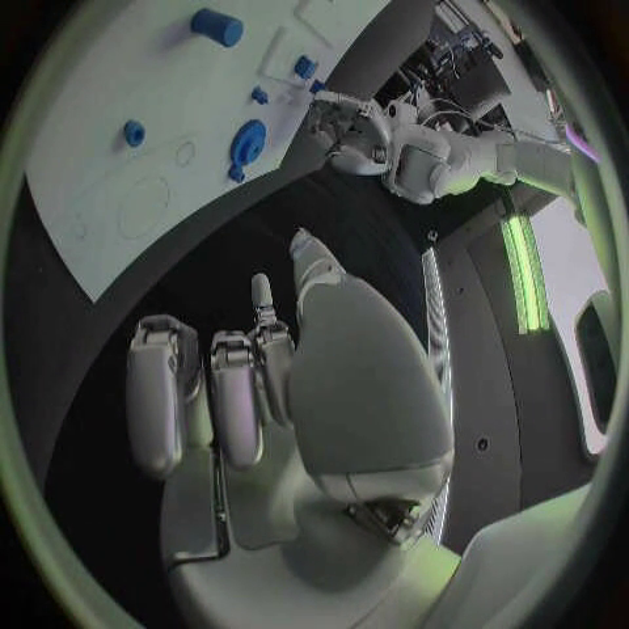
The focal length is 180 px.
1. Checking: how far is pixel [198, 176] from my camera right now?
The depth of pixel [198, 176] is 16.6 centimetres.
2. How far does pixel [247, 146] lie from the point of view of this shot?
Pixel [247, 146] is at a depth of 18.5 centimetres.
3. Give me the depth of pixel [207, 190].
From the lens, pixel [207, 190] is about 20.1 centimetres away.
